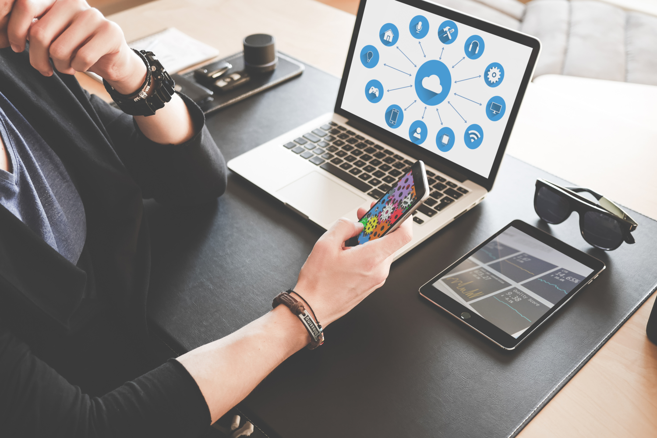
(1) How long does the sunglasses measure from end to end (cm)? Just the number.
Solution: 13
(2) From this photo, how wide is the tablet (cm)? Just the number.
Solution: 12
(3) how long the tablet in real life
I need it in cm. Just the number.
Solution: 20
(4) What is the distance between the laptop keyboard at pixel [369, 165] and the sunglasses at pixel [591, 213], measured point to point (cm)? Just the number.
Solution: 29
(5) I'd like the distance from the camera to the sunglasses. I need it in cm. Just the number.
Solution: 74
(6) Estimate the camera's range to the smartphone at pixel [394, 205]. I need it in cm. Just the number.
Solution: 69
